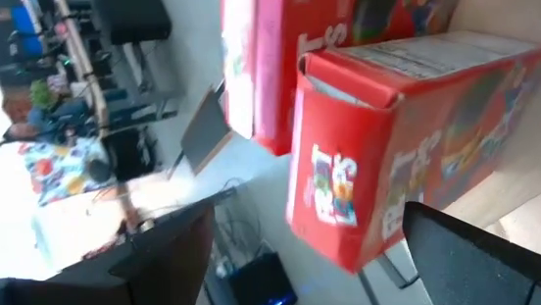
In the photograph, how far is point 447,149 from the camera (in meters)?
0.115

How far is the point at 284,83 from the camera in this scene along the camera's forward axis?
12.3cm

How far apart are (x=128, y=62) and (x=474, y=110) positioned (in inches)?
155.44

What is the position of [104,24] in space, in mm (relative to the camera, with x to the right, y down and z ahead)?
(-1525, -1180, 3000)

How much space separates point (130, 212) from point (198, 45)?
2.601 meters

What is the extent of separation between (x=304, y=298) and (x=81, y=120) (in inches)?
110.24

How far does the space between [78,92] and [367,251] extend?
363.0cm

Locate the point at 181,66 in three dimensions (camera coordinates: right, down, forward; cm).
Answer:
(-91.7, -89.5, 336.2)

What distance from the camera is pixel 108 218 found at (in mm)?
4110

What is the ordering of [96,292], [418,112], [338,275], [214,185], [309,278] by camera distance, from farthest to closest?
1. [214,185]
2. [309,278]
3. [338,275]
4. [418,112]
5. [96,292]

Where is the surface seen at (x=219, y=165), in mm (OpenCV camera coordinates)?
(-520, 132, 3268)

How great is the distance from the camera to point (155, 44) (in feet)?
12.128

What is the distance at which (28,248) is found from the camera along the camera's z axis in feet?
11.710

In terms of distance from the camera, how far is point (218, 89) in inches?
110.97

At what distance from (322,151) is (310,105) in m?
0.015

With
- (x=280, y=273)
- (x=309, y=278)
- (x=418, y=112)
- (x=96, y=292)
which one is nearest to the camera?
(x=96, y=292)

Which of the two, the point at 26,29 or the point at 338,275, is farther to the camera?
the point at 26,29

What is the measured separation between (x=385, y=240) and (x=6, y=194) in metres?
4.495

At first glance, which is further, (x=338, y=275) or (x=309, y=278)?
(x=309, y=278)

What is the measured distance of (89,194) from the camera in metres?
4.025

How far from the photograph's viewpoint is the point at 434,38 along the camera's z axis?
146mm

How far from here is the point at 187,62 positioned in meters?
3.206

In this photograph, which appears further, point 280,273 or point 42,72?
point 42,72
